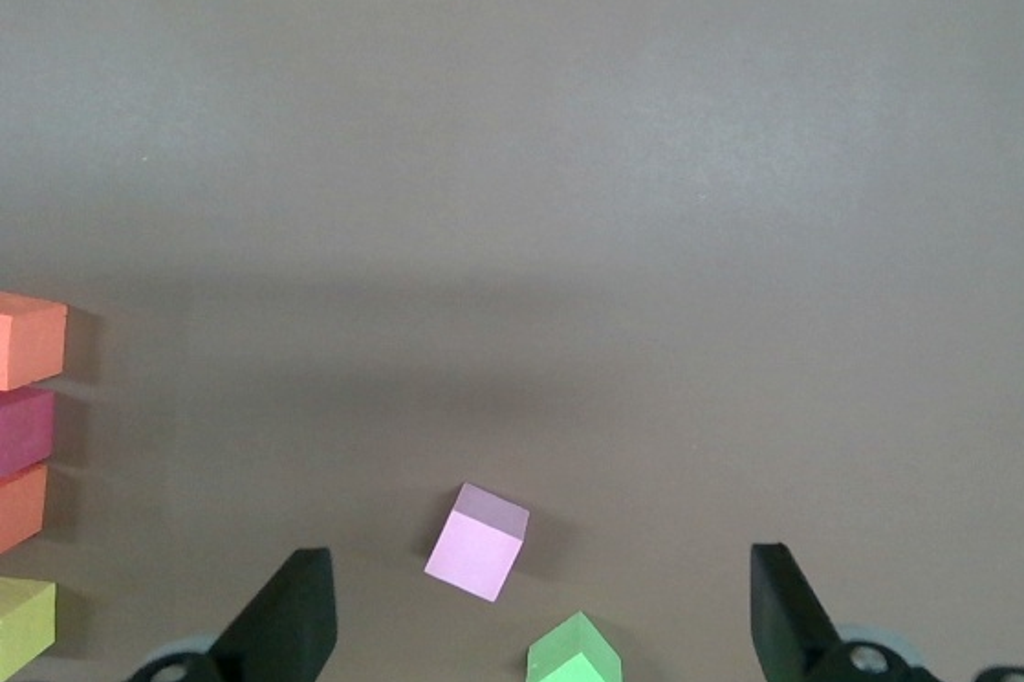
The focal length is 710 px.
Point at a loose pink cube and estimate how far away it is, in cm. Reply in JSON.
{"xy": [477, 545], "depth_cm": 57.1}
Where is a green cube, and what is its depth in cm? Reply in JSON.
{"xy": [574, 675], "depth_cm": 58.7}
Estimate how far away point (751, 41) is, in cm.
56.7
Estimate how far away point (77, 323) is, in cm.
61.1
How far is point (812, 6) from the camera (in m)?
0.562
